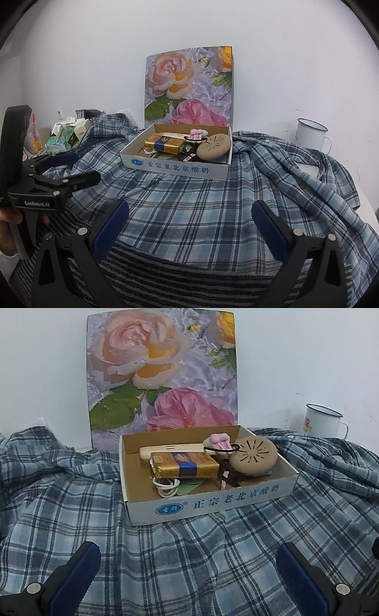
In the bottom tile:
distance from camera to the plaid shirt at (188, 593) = 16.3 centimetres
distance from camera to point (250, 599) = 15.6 centimetres
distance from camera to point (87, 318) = 31.5 centimetres
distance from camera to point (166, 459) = 28.4 centimetres
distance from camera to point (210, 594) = 16.2 centimetres
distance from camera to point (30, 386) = 34.2 centimetres
